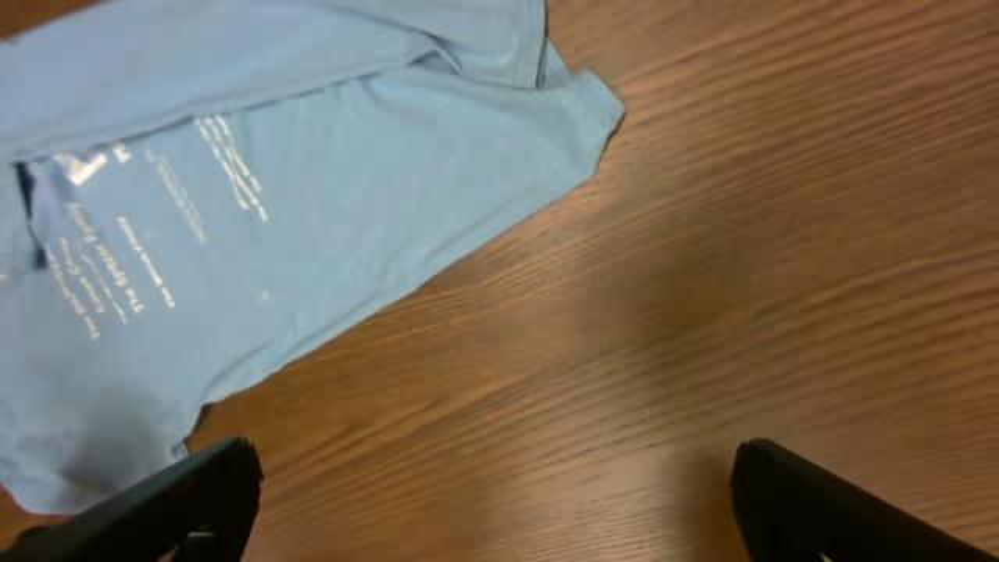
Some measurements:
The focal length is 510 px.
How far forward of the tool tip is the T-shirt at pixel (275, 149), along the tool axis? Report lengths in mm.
Roughly 312 mm ahead of the tips.
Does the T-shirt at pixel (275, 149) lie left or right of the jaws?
From what I can see, left.
